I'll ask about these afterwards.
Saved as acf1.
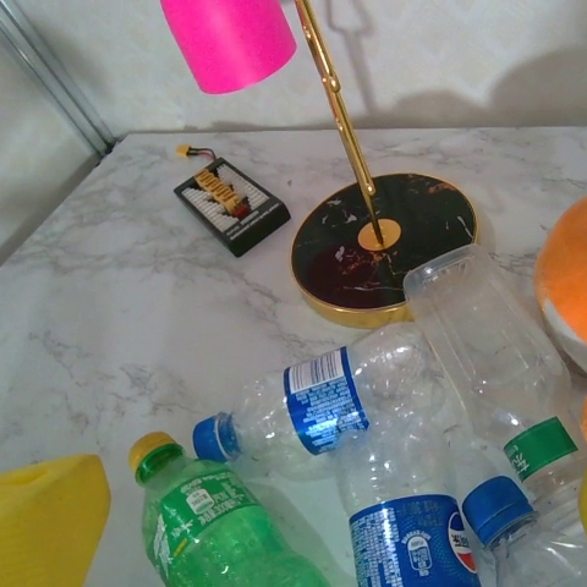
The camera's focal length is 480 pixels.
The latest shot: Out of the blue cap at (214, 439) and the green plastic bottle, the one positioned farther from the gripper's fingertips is the blue cap.
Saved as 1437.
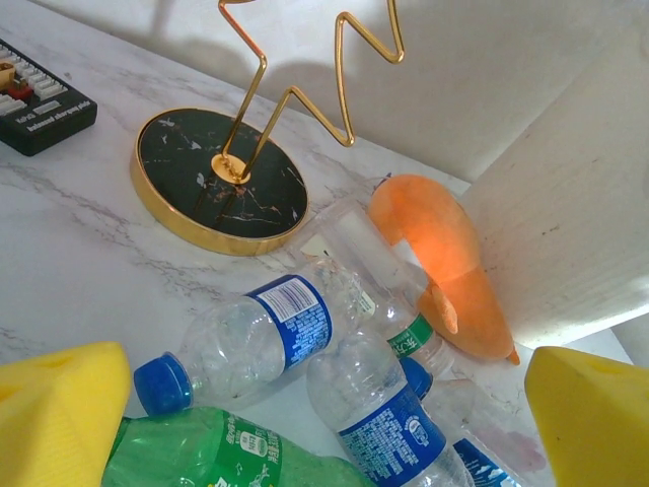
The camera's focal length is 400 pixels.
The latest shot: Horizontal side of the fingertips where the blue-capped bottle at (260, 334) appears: left
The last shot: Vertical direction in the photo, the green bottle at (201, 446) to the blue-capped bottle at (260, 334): up.
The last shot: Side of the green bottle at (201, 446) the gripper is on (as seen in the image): right
